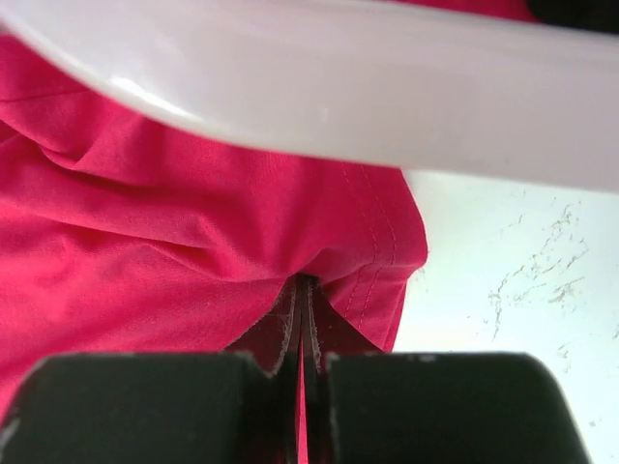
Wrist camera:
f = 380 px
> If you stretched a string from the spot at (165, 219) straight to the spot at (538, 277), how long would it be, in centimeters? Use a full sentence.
The spot at (538, 277) lies at a distance from the spot at (165, 219) of about 15.1 cm.
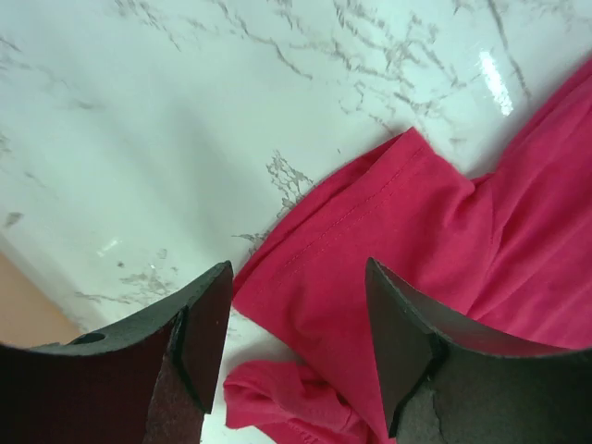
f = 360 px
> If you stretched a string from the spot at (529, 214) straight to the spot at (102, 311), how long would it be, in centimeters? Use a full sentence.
The spot at (102, 311) lies at a distance from the spot at (529, 214) of about 27.3 cm.
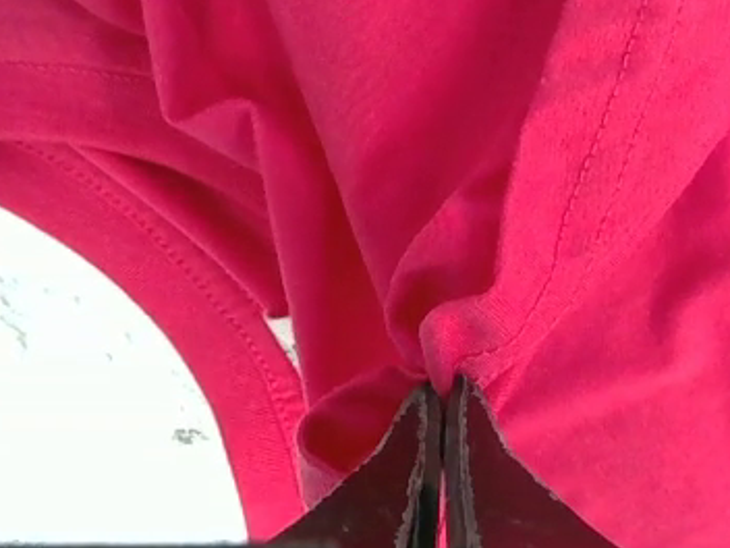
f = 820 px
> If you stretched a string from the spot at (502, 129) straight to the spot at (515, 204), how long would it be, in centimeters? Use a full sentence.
The spot at (515, 204) lies at a distance from the spot at (502, 129) of about 2.5 cm.
